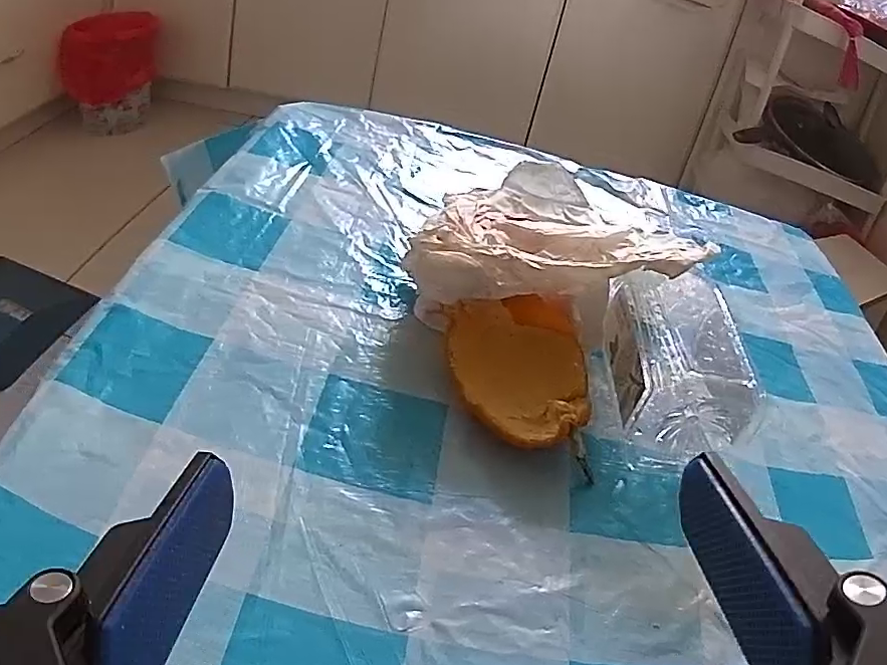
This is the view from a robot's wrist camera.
From this photo, how wide is the orange fruit peel?
Probably around 5.9 cm.

i need the depth for the crumpled bag
Approximately 30.0 cm.

distance camera the orange fruit peel
Depth: 26.9 cm.

